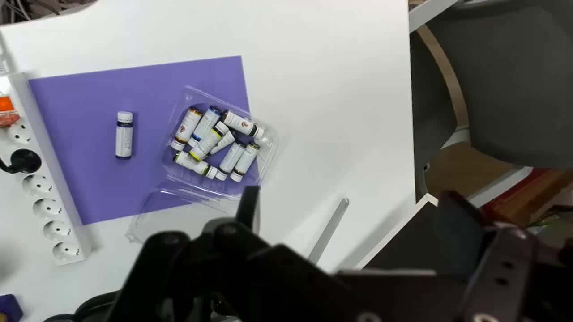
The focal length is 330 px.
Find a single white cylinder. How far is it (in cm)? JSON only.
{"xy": [124, 138], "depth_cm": 54.2}
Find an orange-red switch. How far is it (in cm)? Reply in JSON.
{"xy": [6, 103], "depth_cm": 47.1}
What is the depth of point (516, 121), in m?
0.896
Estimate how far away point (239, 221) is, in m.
0.124
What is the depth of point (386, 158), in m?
0.723
